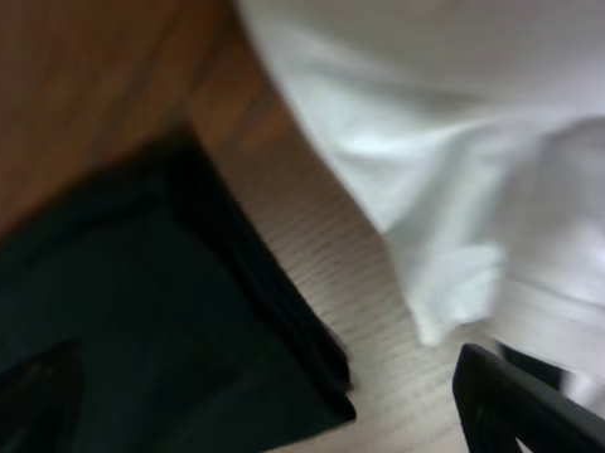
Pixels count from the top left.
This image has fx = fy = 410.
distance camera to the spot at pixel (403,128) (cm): 14
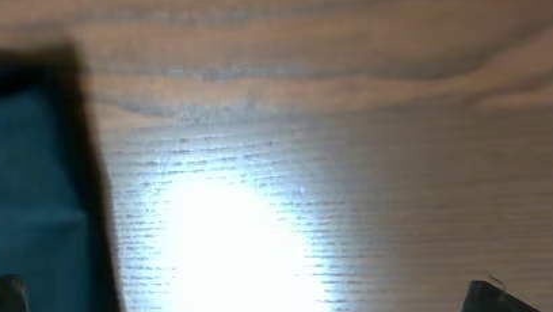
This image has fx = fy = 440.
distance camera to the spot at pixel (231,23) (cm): 20
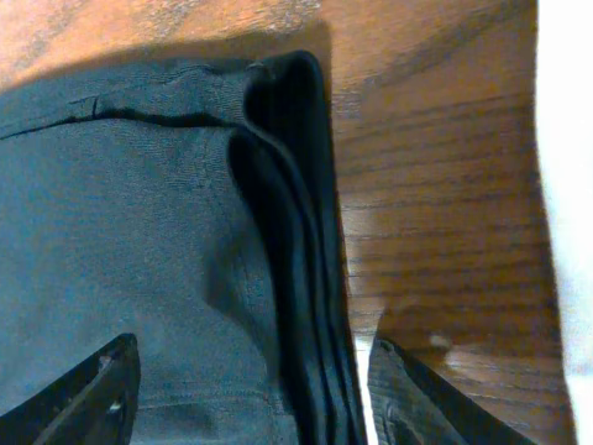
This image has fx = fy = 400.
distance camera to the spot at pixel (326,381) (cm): 10
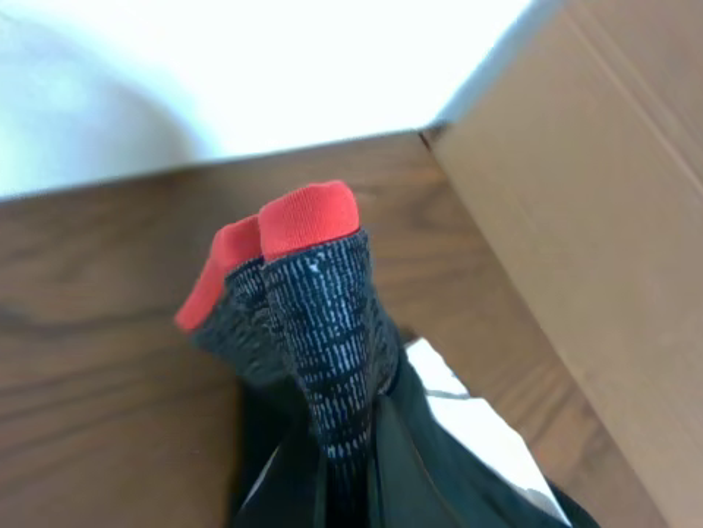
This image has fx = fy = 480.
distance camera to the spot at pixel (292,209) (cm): 8
